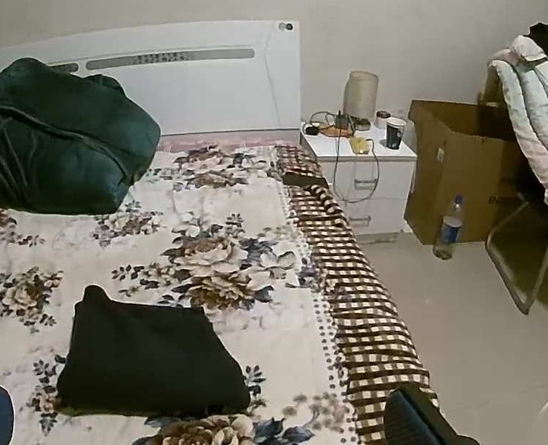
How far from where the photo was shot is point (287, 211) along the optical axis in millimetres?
1305

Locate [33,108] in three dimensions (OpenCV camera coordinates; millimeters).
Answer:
(-776, -395, 1297)

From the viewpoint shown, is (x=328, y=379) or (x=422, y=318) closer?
(x=328, y=379)

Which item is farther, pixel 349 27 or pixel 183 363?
pixel 349 27

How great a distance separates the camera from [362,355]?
843mm

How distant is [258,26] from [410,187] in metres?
1.00

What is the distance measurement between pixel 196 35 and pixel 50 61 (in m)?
0.62

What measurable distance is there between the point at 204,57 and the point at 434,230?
49.43 inches

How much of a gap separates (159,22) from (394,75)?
1075mm

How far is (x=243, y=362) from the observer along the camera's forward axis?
82.1 cm

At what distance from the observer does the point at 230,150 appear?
5.472 feet

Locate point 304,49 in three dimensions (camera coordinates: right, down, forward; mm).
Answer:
(151, -747, 1847)

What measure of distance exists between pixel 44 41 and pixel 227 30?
75.9cm

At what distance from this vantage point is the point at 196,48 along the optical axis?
5.628ft

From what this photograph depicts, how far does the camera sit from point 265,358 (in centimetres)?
82.7

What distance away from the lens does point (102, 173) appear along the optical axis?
50.07 inches

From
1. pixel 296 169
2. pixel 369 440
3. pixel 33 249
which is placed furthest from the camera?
pixel 296 169

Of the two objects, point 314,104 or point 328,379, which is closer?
point 328,379

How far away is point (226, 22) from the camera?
1.69m

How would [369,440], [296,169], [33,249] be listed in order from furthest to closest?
[296,169] > [33,249] > [369,440]

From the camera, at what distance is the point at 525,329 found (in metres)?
1.63

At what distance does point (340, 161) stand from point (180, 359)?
117.6 centimetres

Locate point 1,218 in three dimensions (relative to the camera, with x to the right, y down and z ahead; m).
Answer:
(-0.822, -0.025, 1.186)
